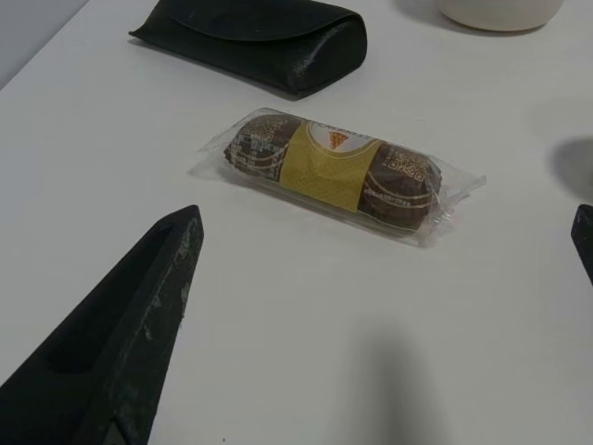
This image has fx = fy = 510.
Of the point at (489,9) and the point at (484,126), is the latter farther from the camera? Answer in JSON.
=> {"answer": false}
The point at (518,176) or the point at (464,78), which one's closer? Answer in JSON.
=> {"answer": "point at (518,176)"}
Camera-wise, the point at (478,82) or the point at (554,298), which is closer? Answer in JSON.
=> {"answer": "point at (554,298)"}
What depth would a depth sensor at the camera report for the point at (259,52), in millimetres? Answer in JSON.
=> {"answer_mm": 336}
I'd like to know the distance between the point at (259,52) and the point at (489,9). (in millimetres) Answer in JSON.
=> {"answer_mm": 179}
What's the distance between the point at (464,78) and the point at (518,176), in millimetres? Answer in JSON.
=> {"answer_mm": 106}
